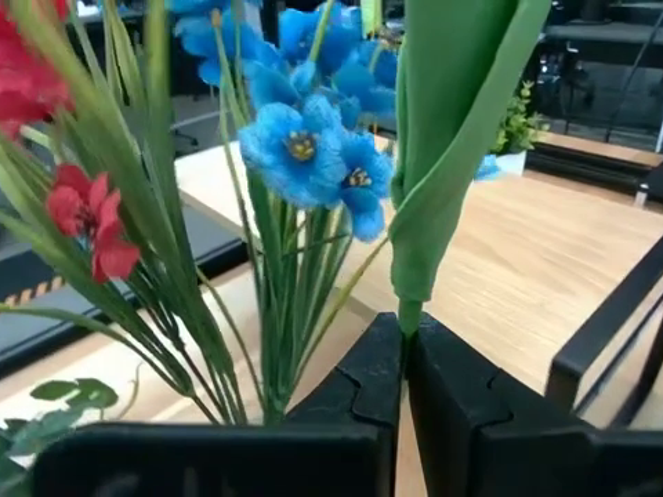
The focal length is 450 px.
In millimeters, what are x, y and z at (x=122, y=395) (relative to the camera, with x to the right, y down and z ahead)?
(-181, 128, 390)

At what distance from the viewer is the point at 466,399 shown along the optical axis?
62 millimetres

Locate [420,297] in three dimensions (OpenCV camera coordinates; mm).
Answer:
(18, 10, 92)

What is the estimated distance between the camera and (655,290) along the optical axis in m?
0.187

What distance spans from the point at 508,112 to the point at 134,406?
1.755ft

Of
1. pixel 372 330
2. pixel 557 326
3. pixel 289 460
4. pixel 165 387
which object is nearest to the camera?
pixel 289 460

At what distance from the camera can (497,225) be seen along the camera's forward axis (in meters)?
0.293

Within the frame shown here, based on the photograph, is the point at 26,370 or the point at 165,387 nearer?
the point at 165,387

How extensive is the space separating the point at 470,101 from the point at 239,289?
0.462m

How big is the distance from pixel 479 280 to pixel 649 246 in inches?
4.35

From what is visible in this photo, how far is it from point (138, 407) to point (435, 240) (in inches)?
14.42

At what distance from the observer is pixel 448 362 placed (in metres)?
0.074

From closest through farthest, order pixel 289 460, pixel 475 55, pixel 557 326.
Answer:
pixel 289 460
pixel 475 55
pixel 557 326

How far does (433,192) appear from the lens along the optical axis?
77 mm

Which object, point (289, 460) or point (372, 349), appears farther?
point (372, 349)

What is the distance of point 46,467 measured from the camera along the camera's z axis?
1.46 inches

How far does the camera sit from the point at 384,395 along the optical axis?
0.064 m

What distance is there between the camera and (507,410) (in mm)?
59

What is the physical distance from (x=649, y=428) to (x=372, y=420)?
0.371 meters

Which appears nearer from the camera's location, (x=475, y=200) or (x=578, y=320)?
(x=578, y=320)

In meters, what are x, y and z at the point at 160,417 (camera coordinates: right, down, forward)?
(-0.138, 0.137, 0.362)

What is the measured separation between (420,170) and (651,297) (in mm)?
165

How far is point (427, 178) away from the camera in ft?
0.251
